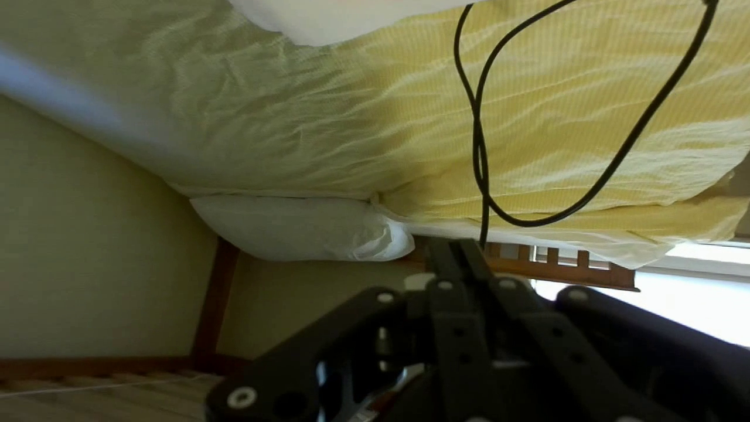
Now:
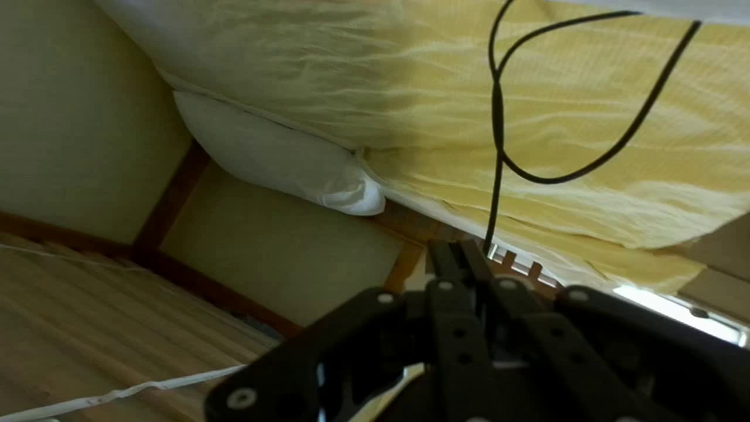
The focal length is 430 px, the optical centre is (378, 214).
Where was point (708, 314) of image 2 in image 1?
out of view
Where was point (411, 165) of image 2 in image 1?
[425, 195]
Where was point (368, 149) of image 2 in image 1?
[381, 193]
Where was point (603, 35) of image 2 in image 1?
[558, 15]
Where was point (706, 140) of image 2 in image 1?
[695, 75]
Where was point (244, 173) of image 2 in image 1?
[274, 254]
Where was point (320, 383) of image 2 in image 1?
on the gripper
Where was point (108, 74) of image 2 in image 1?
[129, 202]
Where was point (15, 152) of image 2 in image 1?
[66, 299]
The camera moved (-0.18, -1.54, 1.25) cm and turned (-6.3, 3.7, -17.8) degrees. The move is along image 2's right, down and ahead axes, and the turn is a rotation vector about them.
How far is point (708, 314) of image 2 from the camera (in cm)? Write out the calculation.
Same point in image 1: out of view, so can't triangulate
Depth: about 142.4 cm
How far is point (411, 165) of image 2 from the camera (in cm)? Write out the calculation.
Same point in image 1: (425, 195)
Lens distortion: small
With the camera's turn undone = (425, 195) rotated by (6.3, -3.7, 17.8) degrees = (409, 159)
Shift in y = 159 - 165 = -6 px, too small to triangulate
Depth: about 98.8 cm
